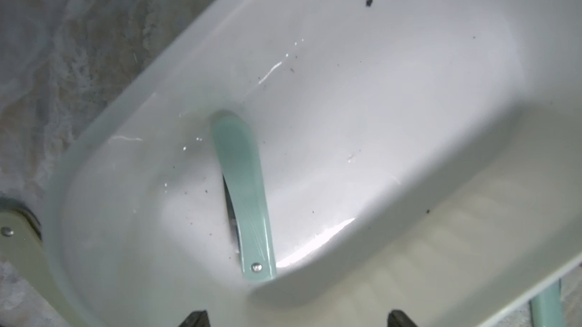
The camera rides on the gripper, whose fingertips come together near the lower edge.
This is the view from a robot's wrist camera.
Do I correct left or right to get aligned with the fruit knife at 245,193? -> left
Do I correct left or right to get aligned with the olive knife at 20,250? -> left
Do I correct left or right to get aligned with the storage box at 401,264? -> right
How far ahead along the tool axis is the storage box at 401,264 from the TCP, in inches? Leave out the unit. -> 2.5
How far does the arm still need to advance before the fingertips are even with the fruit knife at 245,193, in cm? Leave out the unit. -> 5.1
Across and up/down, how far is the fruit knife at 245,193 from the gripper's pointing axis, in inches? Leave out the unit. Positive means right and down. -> (-1.1, -1.1)
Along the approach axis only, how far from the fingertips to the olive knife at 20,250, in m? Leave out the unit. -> 0.050
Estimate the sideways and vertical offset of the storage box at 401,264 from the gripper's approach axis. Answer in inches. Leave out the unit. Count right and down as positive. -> (2.9, 1.3)
